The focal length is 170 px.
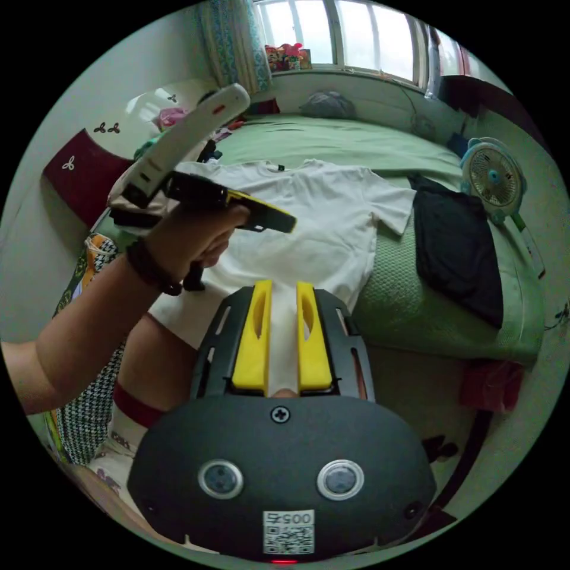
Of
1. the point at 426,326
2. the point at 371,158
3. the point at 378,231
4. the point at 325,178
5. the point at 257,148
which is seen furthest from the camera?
the point at 257,148

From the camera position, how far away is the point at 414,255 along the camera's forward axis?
0.867ft

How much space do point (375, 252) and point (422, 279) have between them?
106 mm

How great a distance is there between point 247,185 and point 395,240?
41.7 centimetres

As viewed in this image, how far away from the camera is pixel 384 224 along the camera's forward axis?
309 millimetres

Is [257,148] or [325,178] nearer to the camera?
[325,178]

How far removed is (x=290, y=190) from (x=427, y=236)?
13.55 inches

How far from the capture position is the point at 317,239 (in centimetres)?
30.2

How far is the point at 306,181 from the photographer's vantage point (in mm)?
395

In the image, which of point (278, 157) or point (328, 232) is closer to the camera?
point (328, 232)

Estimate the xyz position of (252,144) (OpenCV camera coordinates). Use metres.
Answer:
(-0.153, -0.708, 0.632)

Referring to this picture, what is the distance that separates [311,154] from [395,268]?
51.7 cm

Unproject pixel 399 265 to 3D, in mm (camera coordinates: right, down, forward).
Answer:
(218, -43, 265)

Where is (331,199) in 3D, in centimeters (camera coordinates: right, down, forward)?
(11.5, -21.1, 35.6)

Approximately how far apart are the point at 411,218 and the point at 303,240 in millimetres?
280

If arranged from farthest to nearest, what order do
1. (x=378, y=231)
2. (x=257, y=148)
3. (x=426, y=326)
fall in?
(x=257, y=148) > (x=378, y=231) > (x=426, y=326)

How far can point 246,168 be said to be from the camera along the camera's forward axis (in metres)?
0.48

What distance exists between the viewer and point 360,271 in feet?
0.87

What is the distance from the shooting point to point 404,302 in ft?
0.83

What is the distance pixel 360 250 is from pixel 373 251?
25mm

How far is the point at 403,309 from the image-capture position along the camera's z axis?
254mm

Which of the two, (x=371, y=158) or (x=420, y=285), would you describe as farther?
(x=371, y=158)

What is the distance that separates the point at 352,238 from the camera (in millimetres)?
294
